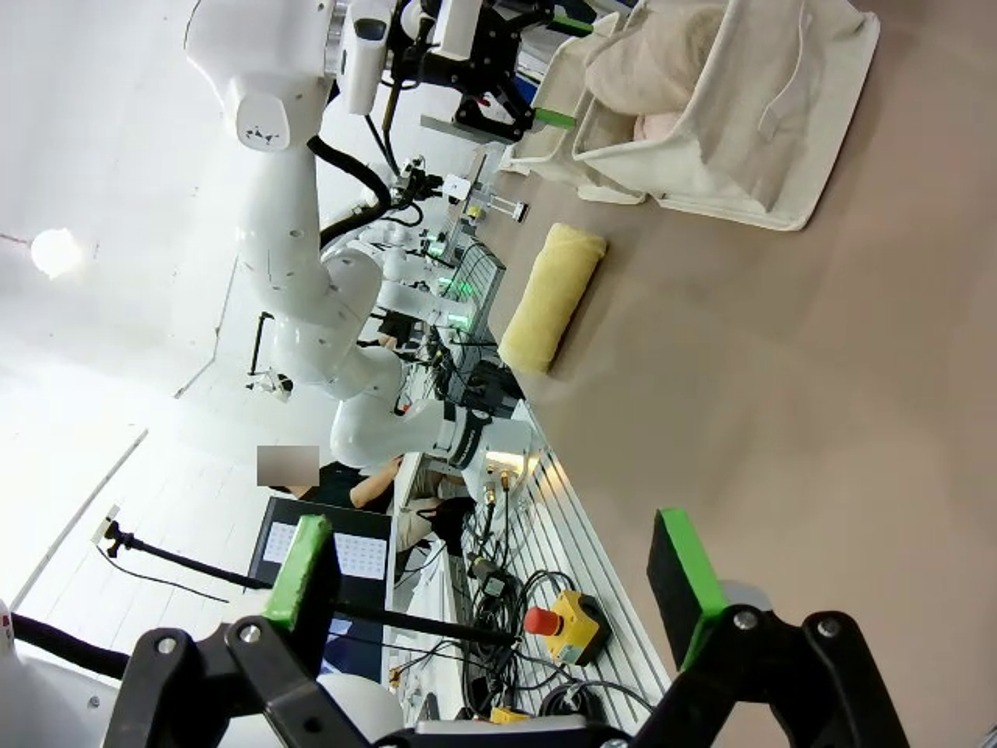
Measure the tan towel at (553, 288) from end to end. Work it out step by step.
True size ~ 20.9 cm
Endpoints: (515, 367), (583, 230)
Size in the image = sqrt((583 - 515)**2 + (367 - 230)**2) = 153 px
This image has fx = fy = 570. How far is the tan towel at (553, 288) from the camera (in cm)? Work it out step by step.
Distance = focal length * true size / size in the image = 570 * 20.9 / 153 = 77.9 cm
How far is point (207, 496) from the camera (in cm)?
356.1
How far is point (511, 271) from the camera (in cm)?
119.3
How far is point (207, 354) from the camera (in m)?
4.57
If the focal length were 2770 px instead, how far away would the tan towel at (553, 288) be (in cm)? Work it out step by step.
Distance = focal length * true size / size in the image = 2770 * 20.9 / 153 = 378.4 cm
